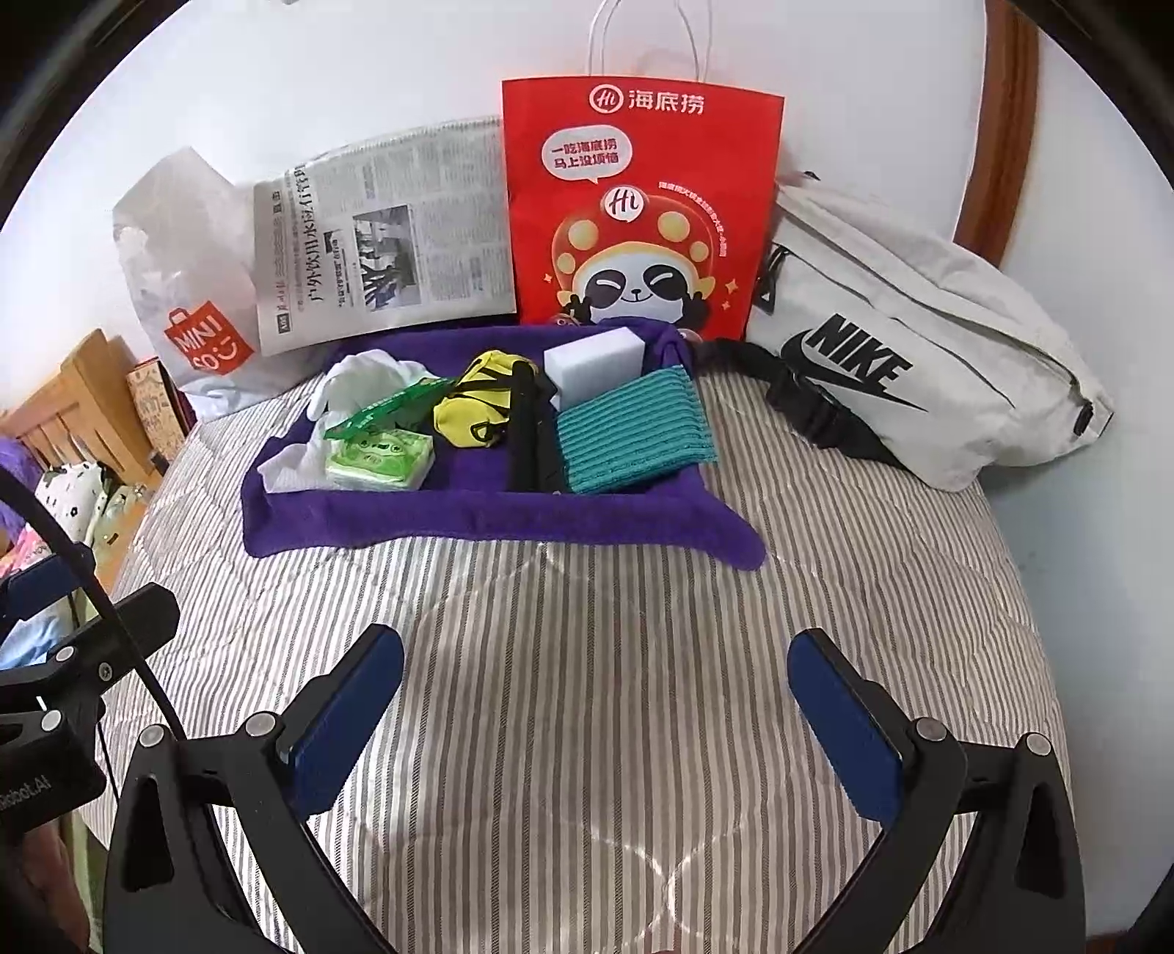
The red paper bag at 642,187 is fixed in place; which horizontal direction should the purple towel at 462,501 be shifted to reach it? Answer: right
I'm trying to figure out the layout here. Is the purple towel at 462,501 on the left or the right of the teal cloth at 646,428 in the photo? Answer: left
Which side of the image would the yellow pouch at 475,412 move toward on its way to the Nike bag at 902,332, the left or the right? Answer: right
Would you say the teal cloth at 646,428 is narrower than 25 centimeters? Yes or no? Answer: yes
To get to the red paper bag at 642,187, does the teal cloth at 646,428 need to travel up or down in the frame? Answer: up
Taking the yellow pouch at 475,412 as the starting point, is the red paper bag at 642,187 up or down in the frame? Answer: up
